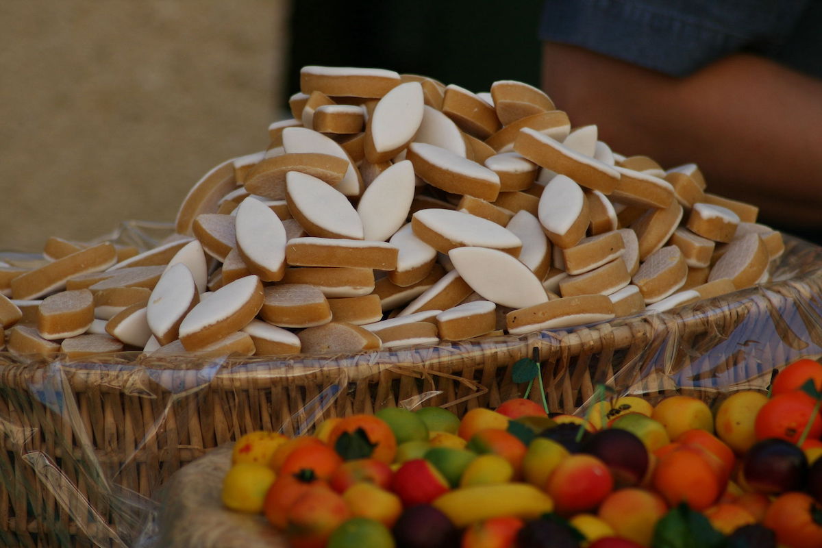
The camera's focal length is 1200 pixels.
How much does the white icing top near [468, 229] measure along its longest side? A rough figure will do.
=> roughly 0.05 meters
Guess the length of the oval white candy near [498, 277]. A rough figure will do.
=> roughly 0.05 meters
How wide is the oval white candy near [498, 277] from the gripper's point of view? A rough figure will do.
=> roughly 0.02 meters
